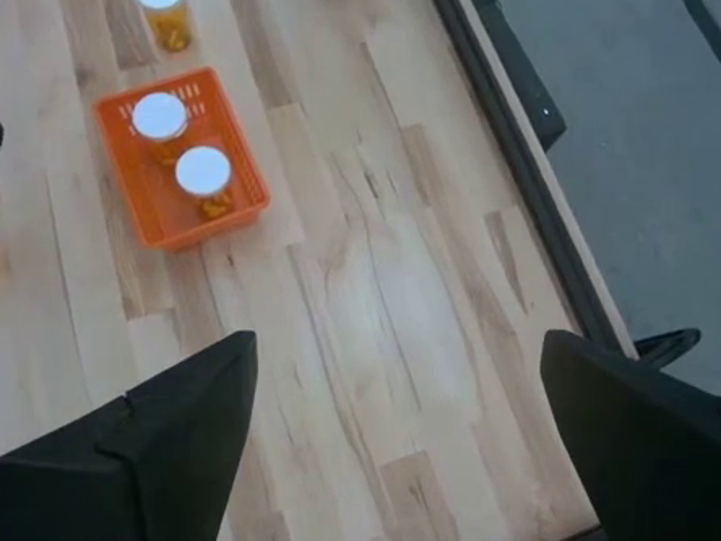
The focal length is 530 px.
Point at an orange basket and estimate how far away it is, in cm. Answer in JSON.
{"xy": [163, 221], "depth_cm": 49.8}
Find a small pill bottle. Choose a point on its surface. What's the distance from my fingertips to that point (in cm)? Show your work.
Where the fingertips would meet: pixel (401, 350), depth ≈ 10.9 cm
Small pill bottle: pixel (171, 23), depth ≈ 52.1 cm
Forward = object depth - fingertip depth = 52.1 - 10.9 = 41.2 cm
Right of the fingertips ≈ -18.8 cm
Down from the fingertips ≈ -25.4 cm
Distance = √(forward² + right² + down²) = √(41.2² + (-18.8)² + (-25.4)²) = 51.9 cm
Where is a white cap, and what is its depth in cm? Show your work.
Pixel: (203, 166)
Opposite edges: (176, 171), (231, 171)
Size in the image = 231 - 176 = 55 px
True size ≈ 4.6 cm
Depth = focal length × true size / size in the image = 530 × 4.6 / 55 = 44.3 cm
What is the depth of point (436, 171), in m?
0.542
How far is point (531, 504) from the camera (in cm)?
45.3
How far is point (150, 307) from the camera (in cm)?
47.3
